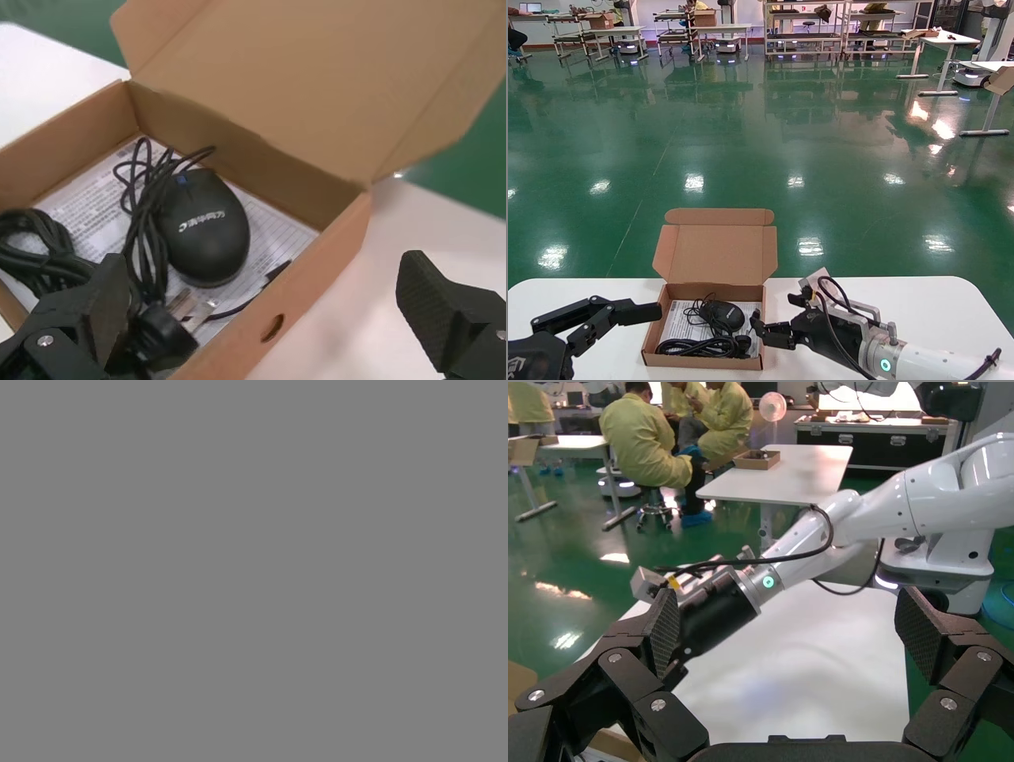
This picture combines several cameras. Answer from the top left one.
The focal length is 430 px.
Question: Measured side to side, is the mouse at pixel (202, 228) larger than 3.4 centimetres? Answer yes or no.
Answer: yes

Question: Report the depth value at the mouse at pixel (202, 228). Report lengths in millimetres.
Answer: Depth: 277 millimetres.

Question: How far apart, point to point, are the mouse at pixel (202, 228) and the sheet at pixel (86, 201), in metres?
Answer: Roughly 0.13 metres in a straight line.

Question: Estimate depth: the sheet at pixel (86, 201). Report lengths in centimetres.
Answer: 35 centimetres.

